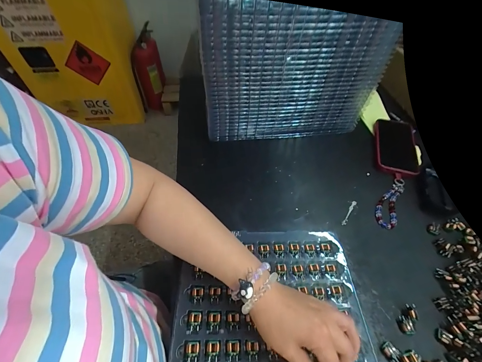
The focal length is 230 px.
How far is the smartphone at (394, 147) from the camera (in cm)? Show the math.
Edge pixels: (395, 120), (395, 174)
Actual size parallel to the image plane ≈ 11.7 cm
Apparent size = 174 − 120 = 54 px
Distance from the camera = focal length × actual size / apparent size = 230 × 11.7 / 54 = 49.8 cm
